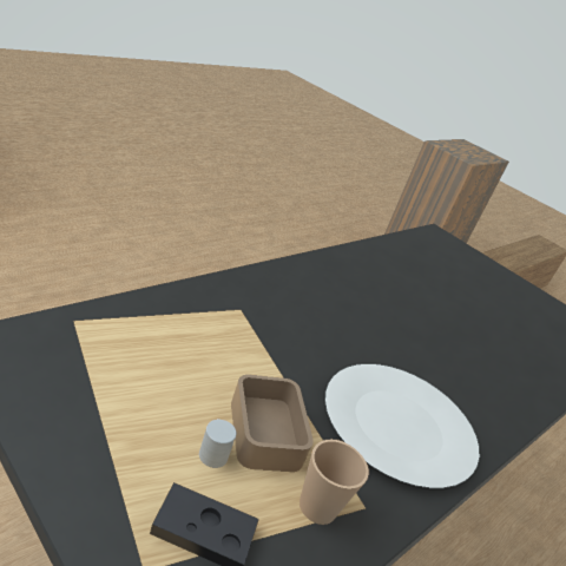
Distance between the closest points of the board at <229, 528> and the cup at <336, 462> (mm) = 63 millimeters
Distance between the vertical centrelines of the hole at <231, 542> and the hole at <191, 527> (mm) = 45 millimeters
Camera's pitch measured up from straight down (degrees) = 59°
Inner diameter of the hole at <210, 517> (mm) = 23 millimeters
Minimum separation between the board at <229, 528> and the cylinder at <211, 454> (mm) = 54 millimeters
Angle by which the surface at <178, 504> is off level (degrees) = 0°
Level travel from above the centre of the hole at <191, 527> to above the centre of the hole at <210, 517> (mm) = 26 millimeters
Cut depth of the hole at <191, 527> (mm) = 4 millimeters
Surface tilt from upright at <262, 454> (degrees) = 0°
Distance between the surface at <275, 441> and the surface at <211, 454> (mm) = 104 millimeters
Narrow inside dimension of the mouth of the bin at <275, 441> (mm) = 78 millimeters
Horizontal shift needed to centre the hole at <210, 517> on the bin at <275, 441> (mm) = 170 millimeters
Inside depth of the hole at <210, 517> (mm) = 9 millimeters
